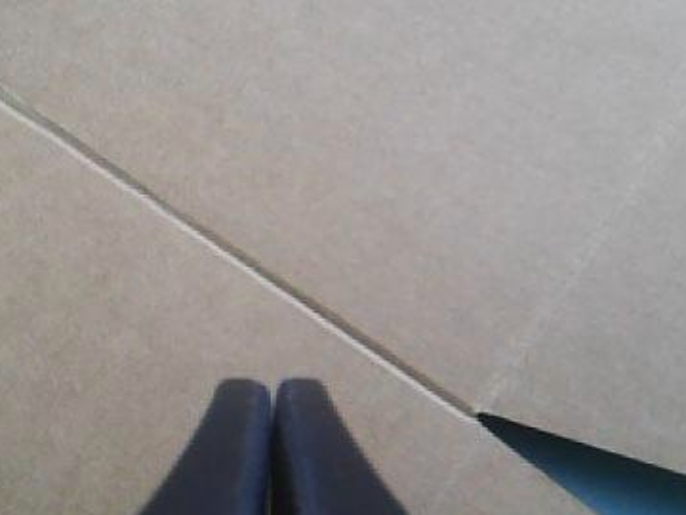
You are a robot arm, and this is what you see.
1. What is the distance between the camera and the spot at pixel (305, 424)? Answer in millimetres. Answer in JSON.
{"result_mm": 105}
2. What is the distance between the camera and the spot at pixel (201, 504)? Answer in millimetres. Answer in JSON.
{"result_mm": 88}
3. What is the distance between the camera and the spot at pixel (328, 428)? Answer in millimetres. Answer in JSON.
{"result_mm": 106}
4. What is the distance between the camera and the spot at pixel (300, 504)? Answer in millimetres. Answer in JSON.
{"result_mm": 90}
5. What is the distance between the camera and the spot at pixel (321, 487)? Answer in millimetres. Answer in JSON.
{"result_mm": 92}
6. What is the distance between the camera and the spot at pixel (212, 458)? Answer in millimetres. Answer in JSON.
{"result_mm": 96}
